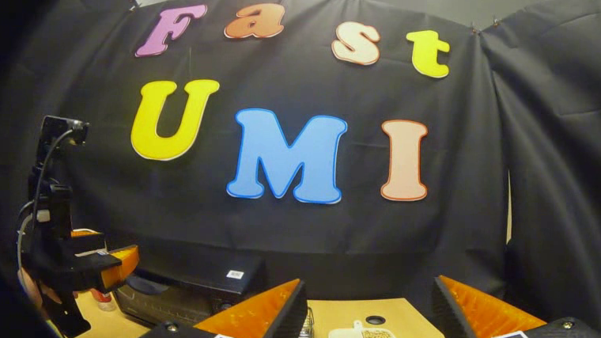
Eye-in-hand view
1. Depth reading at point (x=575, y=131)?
15.4 inches, roughly.
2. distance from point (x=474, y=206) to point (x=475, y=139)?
I get 10.6 inches.
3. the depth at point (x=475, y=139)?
Approximately 28.2 inches.
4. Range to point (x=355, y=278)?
Its depth is about 27.5 inches.
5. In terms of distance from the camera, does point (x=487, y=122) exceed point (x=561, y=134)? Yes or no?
Yes
